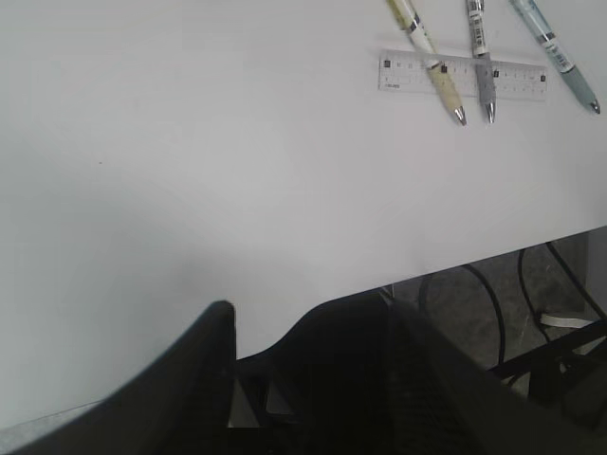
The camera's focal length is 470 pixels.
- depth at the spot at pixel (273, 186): 12.5 inches
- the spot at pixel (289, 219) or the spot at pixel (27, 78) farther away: The spot at pixel (289, 219)
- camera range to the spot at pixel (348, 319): 15.2 inches
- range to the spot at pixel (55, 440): 2.5 inches
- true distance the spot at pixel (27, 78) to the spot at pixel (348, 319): 11.0 inches
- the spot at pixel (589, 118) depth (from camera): 16.1 inches
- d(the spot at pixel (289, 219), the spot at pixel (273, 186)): 1.0 inches
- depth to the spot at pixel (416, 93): 13.7 inches
